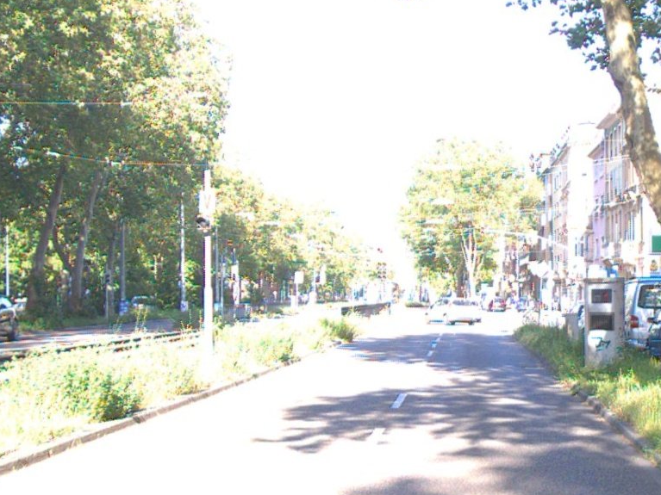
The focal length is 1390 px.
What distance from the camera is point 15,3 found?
143ft

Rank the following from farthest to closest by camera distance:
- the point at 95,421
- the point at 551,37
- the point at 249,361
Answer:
the point at 249,361
the point at 551,37
the point at 95,421

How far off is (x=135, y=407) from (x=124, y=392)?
22cm

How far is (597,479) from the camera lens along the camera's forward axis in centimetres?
1187

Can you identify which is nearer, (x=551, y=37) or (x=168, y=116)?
(x=551, y=37)

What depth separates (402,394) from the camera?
74.8 ft

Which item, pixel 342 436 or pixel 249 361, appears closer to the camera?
pixel 342 436

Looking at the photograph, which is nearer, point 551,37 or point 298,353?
point 551,37

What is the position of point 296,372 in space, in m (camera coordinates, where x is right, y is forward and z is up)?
(-0.69, 28.95, -2.46)

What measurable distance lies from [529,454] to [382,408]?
6.19 meters

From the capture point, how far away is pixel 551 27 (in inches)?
831

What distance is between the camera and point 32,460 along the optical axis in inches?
501

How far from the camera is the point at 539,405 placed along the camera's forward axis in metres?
20.7

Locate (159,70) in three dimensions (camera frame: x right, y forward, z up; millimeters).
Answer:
(-8415, 71356, 8414)

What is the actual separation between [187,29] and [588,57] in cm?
5318

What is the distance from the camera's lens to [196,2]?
73376 mm

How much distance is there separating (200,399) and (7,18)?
26.2 metres

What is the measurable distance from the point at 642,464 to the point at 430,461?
2.03 metres

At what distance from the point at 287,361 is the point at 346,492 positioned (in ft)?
62.1

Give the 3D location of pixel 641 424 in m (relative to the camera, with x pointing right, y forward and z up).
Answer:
(3.45, 15.15, -1.88)

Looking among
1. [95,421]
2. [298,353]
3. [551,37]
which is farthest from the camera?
[298,353]

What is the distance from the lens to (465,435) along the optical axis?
52.0 feet

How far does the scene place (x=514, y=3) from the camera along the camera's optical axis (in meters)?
23.4
